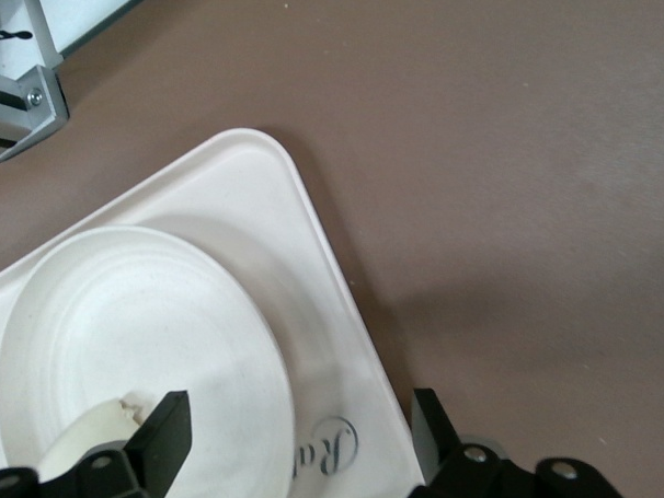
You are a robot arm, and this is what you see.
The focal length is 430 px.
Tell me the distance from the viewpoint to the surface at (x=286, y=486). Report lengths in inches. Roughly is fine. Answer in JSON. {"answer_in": 9}
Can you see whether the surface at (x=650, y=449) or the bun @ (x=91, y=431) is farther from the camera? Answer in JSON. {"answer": "bun @ (x=91, y=431)"}
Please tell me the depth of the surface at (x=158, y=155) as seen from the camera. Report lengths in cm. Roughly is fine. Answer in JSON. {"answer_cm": 25}
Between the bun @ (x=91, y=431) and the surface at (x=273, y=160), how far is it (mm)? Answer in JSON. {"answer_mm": 182}
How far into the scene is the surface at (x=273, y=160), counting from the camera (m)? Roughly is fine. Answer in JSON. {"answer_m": 0.22}
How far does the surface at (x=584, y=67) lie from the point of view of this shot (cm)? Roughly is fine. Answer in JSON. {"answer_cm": 18}
